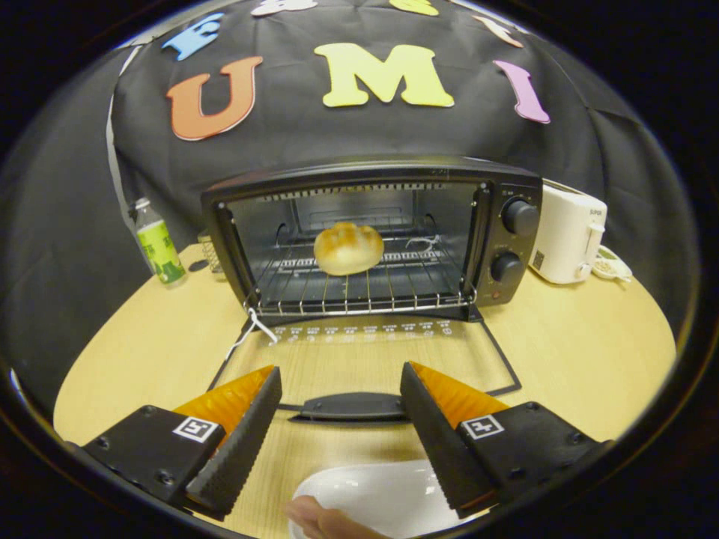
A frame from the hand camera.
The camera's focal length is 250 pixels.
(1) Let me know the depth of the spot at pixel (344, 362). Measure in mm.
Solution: 226 mm
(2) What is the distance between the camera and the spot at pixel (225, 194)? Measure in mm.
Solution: 185 mm
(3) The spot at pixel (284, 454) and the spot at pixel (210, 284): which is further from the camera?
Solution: the spot at pixel (210, 284)
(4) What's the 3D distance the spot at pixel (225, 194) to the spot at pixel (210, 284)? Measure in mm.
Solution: 285 mm
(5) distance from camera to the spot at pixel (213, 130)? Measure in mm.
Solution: 453 mm
